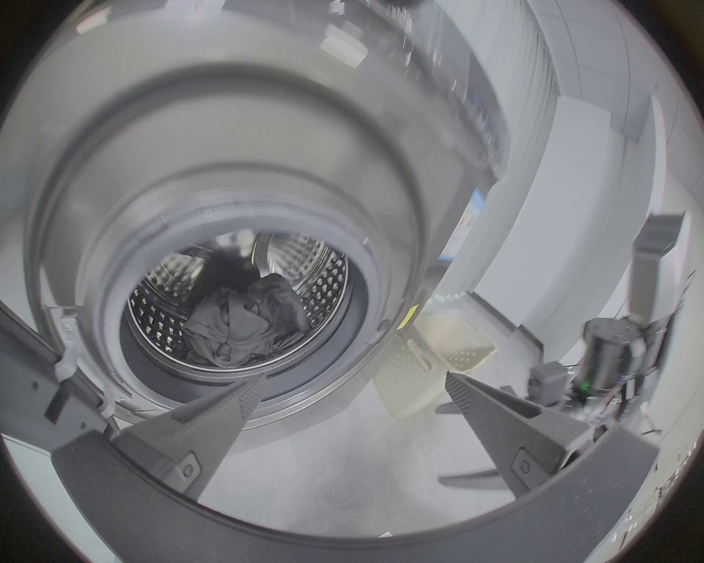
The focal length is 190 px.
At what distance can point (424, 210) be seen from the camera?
18.7cm

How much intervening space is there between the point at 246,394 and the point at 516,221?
98.50 inches

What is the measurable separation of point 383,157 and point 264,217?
96mm

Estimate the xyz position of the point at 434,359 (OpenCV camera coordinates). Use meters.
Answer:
(0.237, 0.220, 0.488)

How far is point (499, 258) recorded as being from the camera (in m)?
1.85

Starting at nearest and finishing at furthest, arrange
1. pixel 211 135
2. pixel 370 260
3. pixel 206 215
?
pixel 211 135 < pixel 206 215 < pixel 370 260

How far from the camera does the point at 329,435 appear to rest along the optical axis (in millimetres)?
500

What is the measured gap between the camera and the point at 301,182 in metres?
0.11

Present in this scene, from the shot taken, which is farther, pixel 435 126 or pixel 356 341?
pixel 356 341

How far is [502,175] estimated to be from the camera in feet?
0.72

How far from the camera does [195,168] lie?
7.5 centimetres

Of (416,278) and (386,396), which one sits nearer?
(416,278)

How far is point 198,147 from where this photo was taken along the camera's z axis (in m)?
0.07

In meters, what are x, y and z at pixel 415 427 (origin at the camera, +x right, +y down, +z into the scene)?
(0.250, 0.565, 0.604)

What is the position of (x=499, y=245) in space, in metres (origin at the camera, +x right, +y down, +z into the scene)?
(1.648, -0.398, 1.760)

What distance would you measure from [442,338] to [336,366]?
0.71 m

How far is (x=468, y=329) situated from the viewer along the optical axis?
74.2cm

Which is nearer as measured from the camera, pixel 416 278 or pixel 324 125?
pixel 324 125

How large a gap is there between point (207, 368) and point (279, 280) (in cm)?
25.2

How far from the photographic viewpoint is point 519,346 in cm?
150.2

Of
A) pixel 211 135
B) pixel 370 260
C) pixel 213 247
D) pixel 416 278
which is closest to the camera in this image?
pixel 211 135

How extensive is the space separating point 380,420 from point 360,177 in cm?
75.4

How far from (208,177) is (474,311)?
225.2 cm
